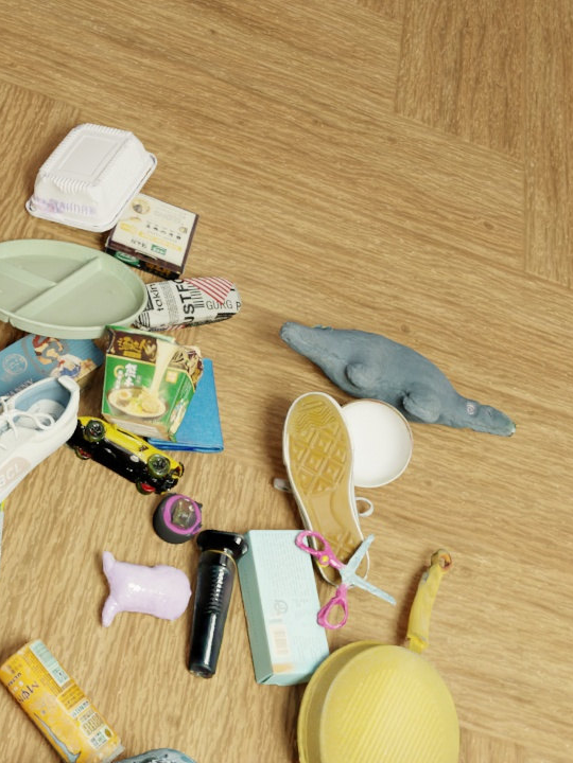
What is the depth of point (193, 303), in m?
1.279
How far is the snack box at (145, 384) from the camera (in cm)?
115.8
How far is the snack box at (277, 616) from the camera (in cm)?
112.9
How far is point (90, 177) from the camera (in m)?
1.316
